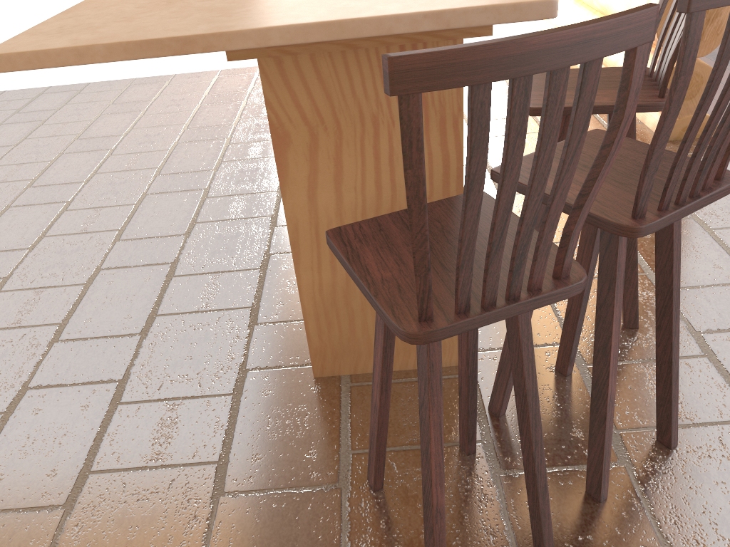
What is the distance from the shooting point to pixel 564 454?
6.13 feet

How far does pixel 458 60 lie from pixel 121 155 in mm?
3975

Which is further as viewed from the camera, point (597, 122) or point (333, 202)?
point (597, 122)

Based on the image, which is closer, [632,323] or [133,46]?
[133,46]

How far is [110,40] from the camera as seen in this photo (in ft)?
4.26

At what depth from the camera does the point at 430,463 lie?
1310 millimetres

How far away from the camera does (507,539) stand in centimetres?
166

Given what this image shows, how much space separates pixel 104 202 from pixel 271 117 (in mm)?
2310

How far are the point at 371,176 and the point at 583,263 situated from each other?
0.66 m

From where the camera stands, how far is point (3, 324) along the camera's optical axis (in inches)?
107

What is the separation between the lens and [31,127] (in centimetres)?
500

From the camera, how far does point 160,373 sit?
7.69 feet

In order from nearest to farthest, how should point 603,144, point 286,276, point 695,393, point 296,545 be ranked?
point 603,144
point 296,545
point 695,393
point 286,276

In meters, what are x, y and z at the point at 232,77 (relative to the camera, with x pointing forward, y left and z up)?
(5.72, 1.20, 1.78)

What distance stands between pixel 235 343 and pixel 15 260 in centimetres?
149

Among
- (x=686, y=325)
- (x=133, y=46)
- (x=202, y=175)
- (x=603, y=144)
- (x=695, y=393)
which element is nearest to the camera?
(x=603, y=144)

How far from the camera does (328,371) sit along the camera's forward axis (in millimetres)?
2238

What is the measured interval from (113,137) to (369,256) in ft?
13.0

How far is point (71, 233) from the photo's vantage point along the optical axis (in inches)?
133

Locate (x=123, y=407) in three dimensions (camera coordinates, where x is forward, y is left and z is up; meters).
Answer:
(2.21, 0.84, -0.47)

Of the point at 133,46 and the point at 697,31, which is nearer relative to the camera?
the point at 697,31

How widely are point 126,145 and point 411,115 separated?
4.10 metres

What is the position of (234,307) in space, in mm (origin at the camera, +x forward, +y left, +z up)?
(2663, 551, -143)
